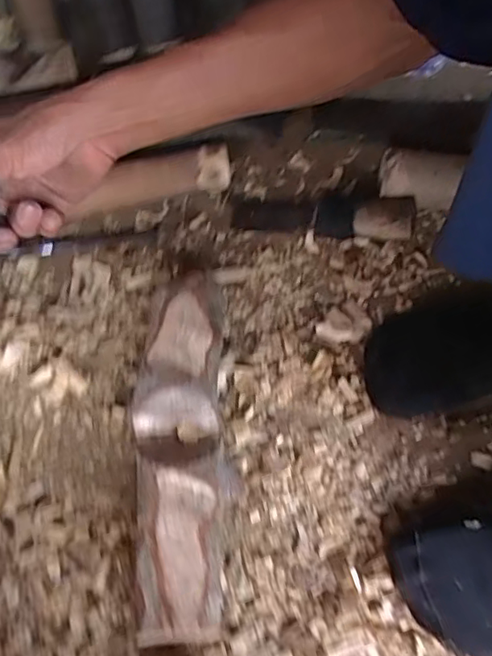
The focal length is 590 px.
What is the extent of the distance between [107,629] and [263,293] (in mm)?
363

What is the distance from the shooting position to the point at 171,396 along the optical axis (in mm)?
552

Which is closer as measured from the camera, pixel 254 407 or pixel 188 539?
pixel 188 539

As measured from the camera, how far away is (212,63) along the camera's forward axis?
16.16 inches

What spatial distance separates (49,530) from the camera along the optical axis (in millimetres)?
553

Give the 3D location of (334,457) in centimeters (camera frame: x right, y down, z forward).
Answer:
(8.6, 12.5, 57.8)

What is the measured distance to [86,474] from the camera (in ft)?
1.916

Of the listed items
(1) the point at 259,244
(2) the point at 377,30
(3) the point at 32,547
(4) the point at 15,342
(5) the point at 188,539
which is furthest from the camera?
(1) the point at 259,244

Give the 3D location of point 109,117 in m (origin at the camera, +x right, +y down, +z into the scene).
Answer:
(-0.099, -0.152, 0.420)

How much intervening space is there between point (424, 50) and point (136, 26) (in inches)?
20.40

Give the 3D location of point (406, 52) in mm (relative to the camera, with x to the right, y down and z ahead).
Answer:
(114, -195, 411)

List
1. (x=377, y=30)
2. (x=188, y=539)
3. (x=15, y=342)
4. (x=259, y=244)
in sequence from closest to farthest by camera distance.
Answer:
(x=377, y=30), (x=188, y=539), (x=15, y=342), (x=259, y=244)

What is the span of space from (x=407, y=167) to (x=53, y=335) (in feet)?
1.423

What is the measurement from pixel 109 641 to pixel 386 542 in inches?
10.01

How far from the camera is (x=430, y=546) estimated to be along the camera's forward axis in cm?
50.6

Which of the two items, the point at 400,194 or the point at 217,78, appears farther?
the point at 400,194

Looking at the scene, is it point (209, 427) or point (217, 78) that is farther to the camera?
point (209, 427)

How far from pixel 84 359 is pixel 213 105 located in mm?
322

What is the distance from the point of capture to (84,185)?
1.521 ft

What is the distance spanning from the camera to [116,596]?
52.7cm

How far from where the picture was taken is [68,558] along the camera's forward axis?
54.1cm

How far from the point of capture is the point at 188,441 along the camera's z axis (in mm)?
551

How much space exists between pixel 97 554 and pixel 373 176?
0.524 metres
